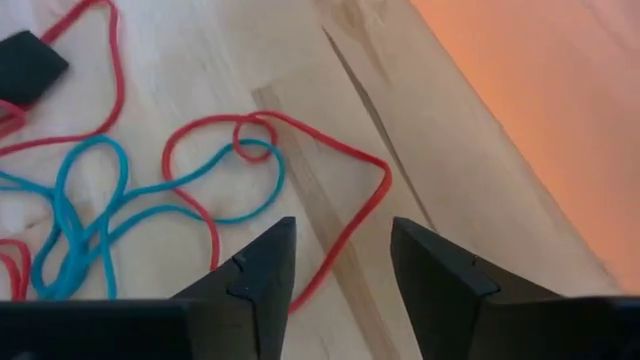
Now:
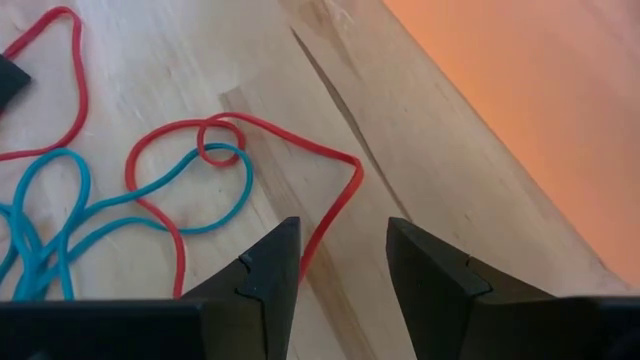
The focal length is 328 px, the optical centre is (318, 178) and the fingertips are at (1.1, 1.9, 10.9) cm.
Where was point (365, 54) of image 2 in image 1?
[394, 58]
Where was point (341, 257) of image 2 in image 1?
[366, 255]
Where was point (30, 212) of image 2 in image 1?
[71, 194]
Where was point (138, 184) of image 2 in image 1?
[173, 174]
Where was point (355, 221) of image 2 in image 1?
[380, 222]
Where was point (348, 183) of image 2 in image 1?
[378, 186]
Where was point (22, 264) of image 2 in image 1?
[67, 242]
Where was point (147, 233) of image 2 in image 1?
[183, 221]
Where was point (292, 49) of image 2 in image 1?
[324, 50]
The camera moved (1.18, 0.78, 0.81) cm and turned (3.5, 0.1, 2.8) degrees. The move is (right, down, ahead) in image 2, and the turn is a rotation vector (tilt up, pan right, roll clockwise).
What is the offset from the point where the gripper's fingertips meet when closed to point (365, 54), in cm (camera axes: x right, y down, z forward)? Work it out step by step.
In image 1: (394, 58)
Lens distortion: small
Without the rotation = (394, 58) rotated by (-3.5, -0.1, -2.8) degrees = (387, 77)
Parallax in y = 77 − 54 = 23 px
Pixels from centre = 77 − 178 = -101 px
Depth = (focal length × move down − pixels from centre × move ahead) ÷ parallax = (328 × 0.78 − (-101) × 0.81) ÷ 23 = (255.84 − (-81.81)) ÷ 23 = 337.65 ÷ 23 = 14.7 cm
Right of the camera = (x − centre x) × depth ÷ focal length = (365 − 318) × 14.7 ÷ 328 = 2.1 cm
Down from the camera = (y − centre y) × depth ÷ focal length = (54 − 178) × 14.7 ÷ 328 = -5.6 cm
From the fingertips = (right, down, depth) − fingertips = (2.1, -5.6, 14.7) − (1.1, 1.9, 10.9) = (1.0, -7.5, 3.8) cm
Is that point where the fingertips would close? no
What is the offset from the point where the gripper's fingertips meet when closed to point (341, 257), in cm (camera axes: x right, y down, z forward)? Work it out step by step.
In image 1: (366, 255)
Lens distortion: small
Without the rotation = (366, 255) rotated by (-3.5, -0.1, -2.8) degrees = (370, 274)
Parallax in x = 370 − 341 = 29 px
Pixels from centre = 370 − 318 = 52 px
Depth = (focal length × move right − pixels from centre × move ahead) ÷ parallax = (328 × 1.18 − 52 × 0.81) ÷ 29 = (387.04 − 42.12) ÷ 29 = 344.92 ÷ 29 = 11.9 cm
Right of the camera = (x − centre x) × depth ÷ focal length = (341 − 318) × 11.9 ÷ 328 = 0.8 cm
Down from the camera = (y − centre y) × depth ÷ focal length = (257 − 178) × 11.9 ÷ 328 = 2.9 cm
From the fingertips = (right, down, depth) − fingertips = (0.8, 2.9, 11.9) − (1.1, 1.9, 10.9) = (-0.3, 1.0, 1.0) cm
Is that point where the fingertips would close? maybe
